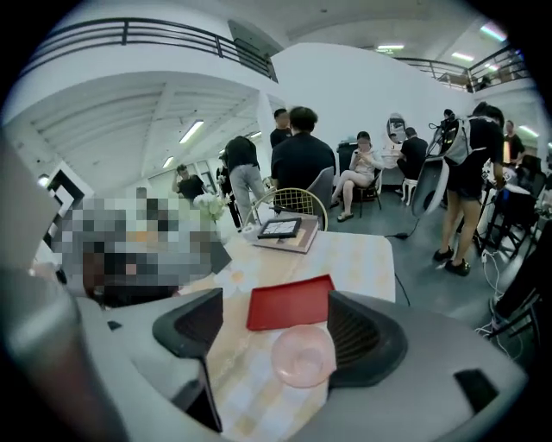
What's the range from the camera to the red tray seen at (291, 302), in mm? 261 mm
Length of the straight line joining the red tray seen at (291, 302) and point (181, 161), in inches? 214 in
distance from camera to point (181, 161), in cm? 375 cm
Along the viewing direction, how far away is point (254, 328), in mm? 221 mm
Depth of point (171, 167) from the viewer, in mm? 3636 mm
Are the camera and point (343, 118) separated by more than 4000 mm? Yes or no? no
